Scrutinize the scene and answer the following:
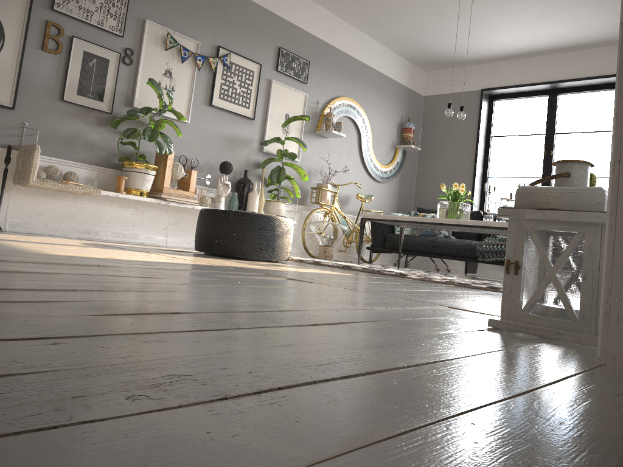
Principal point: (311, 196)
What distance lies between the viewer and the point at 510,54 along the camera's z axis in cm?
723

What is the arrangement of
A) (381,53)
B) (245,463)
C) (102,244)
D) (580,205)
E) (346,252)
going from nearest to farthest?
(245,463)
(580,205)
(102,244)
(346,252)
(381,53)

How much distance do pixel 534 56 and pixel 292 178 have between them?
12.9 ft

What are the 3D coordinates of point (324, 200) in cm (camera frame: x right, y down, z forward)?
(15, 4, 623)

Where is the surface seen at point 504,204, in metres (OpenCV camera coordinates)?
(1.61, 0.06, 4.49)

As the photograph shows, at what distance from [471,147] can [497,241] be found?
2.42 metres

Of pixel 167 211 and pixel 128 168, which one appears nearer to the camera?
pixel 128 168

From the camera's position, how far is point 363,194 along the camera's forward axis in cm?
720

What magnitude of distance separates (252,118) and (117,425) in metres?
5.35

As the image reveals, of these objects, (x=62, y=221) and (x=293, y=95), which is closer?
(x=62, y=221)

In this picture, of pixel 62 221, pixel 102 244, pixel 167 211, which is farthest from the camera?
pixel 167 211

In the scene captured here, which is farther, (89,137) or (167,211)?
(167,211)

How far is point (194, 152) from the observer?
5165 millimetres

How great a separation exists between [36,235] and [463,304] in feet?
10.5

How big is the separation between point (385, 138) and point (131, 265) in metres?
5.81

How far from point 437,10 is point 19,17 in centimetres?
431

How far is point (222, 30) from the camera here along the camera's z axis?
5.37 meters

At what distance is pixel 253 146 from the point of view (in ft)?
18.8

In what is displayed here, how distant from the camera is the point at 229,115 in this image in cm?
547

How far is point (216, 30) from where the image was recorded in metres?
5.32

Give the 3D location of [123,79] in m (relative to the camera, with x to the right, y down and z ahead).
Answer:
(-1.60, -1.00, 4.60)

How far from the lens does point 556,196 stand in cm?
140

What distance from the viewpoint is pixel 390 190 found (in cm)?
769
